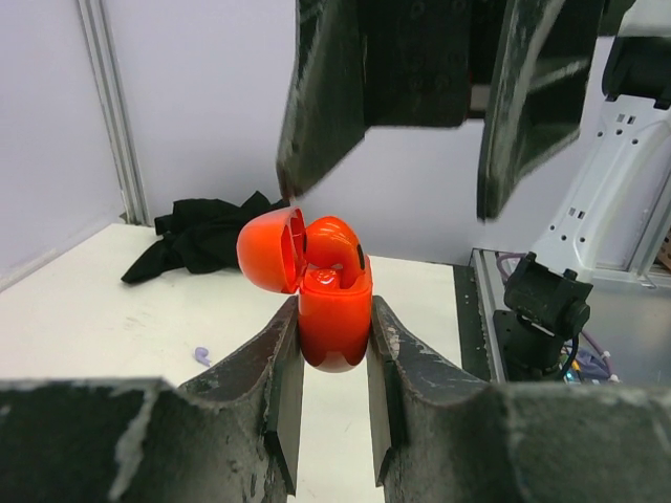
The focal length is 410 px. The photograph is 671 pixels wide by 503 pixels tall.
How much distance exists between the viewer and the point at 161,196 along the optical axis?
34.83 inches

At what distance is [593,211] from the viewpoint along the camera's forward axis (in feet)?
1.417

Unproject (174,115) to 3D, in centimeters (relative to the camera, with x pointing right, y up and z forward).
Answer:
(-32.7, 26.3, 79.3)

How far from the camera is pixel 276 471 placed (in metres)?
0.075

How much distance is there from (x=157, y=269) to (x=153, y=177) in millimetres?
280

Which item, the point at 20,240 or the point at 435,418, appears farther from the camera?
the point at 20,240

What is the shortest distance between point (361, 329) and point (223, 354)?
466 mm

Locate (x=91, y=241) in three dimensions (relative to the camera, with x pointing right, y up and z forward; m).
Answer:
(-0.480, 0.018, 0.777)

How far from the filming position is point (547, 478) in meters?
0.030

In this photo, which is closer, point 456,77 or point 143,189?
point 456,77

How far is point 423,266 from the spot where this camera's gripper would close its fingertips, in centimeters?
62.6

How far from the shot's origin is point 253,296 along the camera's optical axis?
65.0 cm

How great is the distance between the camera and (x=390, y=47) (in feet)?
0.515

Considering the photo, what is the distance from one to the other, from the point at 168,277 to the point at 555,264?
57.8 cm

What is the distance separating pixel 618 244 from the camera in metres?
0.742

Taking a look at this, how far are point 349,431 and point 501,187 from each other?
407 millimetres

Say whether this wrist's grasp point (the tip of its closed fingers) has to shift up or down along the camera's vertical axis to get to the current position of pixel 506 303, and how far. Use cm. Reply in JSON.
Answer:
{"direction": "down", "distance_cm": 4.5}

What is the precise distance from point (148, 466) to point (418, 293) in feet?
2.175

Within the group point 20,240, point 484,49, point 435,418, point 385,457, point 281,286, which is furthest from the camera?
point 20,240

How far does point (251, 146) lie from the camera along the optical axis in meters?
0.794

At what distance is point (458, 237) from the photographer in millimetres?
811

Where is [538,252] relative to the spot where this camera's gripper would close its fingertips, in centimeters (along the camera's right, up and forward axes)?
(23.0, 1.8, 32.4)

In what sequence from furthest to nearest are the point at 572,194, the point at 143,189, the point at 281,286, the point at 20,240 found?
the point at 143,189, the point at 20,240, the point at 572,194, the point at 281,286

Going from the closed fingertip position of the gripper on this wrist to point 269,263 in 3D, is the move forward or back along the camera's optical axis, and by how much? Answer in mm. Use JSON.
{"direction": "back", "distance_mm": 43}

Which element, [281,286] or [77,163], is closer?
[281,286]

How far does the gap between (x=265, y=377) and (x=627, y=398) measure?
59 mm

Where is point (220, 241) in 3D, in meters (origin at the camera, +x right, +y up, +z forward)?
(-0.203, 0.015, 0.683)
